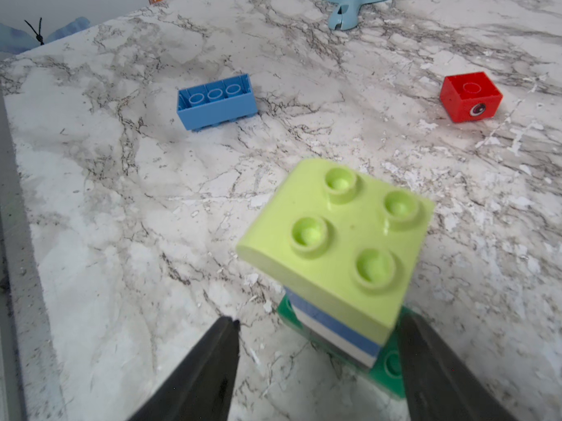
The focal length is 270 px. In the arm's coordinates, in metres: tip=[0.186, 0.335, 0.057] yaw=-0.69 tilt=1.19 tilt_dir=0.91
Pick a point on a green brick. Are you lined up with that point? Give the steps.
Green brick: at (338, 232)
Going straight down, the gripper lands at: (313, 333)
Error right in the image ≈ 0.009 m
Error up in the image ≈ 0.009 m
Image right, in the arm's axes = (cos(yaw), sin(yaw)) = (cos(-0.69), sin(-0.69)) = (0.771, -0.637)
Image up, in the arm's axes = (-sin(yaw), cos(yaw)) = (0.637, 0.771)
Move = error right * image right + error up * image up = 0.009 * (0.771, -0.637) + 0.009 * (0.637, 0.771) = (0.013, 0.001) m
New position = tip + move = (0.186, 0.335) + (0.013, 0.001) = (0.199, 0.336) m
Distance to move = sqrt(0.013^2 + 0.001^2) = 0.013 m
Lined up (within 0.02 m)? 0.013 < 0.02, so yes
